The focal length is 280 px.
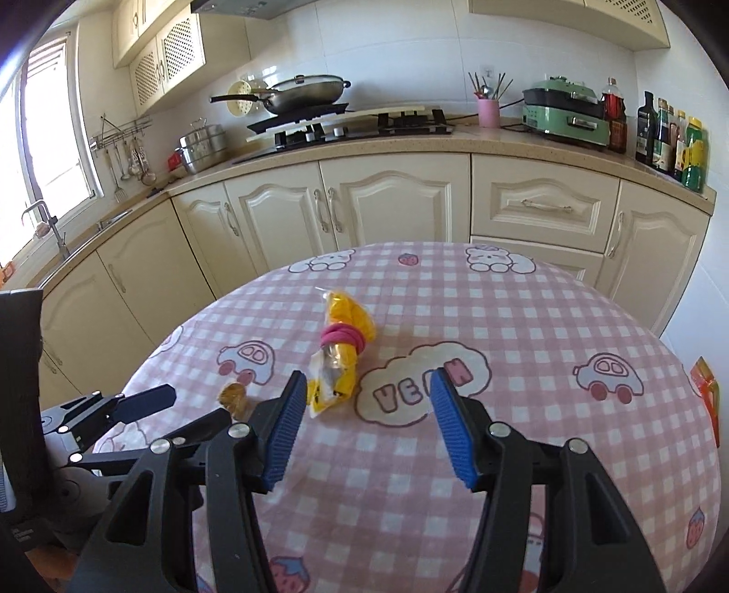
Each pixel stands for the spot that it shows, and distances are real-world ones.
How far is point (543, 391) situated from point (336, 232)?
759 millimetres

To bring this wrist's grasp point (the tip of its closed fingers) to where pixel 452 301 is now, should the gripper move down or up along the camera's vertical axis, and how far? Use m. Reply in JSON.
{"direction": "up", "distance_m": 0.040}

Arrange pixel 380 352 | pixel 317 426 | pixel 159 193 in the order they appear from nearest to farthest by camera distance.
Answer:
pixel 317 426, pixel 380 352, pixel 159 193

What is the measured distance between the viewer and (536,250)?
0.635m

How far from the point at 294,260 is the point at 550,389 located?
0.930 m

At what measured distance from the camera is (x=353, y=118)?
81.9 cm

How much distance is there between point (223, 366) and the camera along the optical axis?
0.219 meters

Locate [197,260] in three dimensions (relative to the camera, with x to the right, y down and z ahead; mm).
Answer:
(-835, -218, 1181)

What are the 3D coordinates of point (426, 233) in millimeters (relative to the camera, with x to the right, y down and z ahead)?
(158, -193, 732)

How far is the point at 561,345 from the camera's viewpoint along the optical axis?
0.591ft

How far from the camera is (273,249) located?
0.967m

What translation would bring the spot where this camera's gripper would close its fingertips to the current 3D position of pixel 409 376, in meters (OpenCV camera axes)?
(0.028, 0.013, 0.059)

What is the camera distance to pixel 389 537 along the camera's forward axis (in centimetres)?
10.8

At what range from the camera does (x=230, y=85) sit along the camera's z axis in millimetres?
1038

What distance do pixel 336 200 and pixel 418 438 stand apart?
0.722 m

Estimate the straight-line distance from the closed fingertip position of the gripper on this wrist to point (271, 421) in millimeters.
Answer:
56

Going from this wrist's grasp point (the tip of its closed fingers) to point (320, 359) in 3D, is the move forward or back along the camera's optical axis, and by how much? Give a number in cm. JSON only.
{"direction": "forward", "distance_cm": 5.7}

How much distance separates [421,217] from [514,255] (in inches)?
18.31

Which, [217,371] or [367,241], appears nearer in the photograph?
[217,371]

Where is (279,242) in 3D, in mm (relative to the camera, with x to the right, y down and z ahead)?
(-311, -221, 938)

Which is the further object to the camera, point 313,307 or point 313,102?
point 313,102

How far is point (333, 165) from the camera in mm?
685

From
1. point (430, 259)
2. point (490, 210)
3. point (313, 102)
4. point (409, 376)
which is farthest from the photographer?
point (313, 102)

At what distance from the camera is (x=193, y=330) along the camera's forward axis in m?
0.263

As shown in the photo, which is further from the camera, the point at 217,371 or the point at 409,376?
the point at 217,371

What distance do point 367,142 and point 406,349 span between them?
594mm

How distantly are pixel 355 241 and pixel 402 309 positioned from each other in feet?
2.049
